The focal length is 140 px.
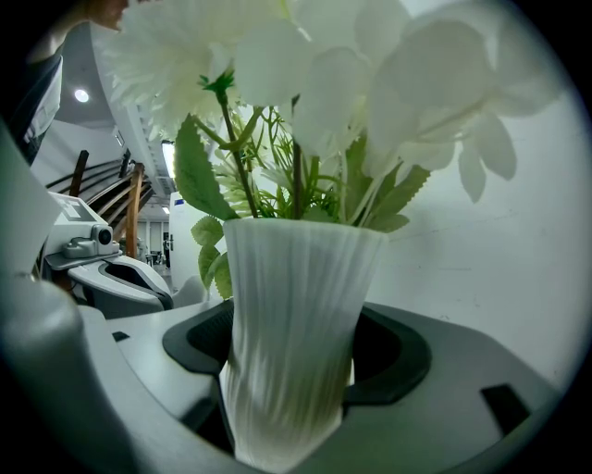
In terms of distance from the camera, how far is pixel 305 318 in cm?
5.5

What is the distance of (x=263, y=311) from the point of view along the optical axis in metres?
0.056

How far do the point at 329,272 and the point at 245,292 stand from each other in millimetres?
37

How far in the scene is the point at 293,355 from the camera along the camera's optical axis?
2.15 inches

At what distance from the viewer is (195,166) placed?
0.057 meters

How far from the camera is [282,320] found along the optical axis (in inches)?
2.17

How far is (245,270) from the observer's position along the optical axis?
56 millimetres

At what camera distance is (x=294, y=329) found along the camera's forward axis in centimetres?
5.5

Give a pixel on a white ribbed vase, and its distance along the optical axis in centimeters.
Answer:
[290, 334], 5.5 centimeters

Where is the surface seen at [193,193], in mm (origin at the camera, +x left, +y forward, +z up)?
(56, 64, 22)

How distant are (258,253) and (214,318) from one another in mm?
40

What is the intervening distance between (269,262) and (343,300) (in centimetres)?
3.7

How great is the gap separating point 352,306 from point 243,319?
2.04 inches

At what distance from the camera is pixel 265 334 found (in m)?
0.055

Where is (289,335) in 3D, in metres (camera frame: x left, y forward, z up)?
(0.003, 0.055, -0.046)
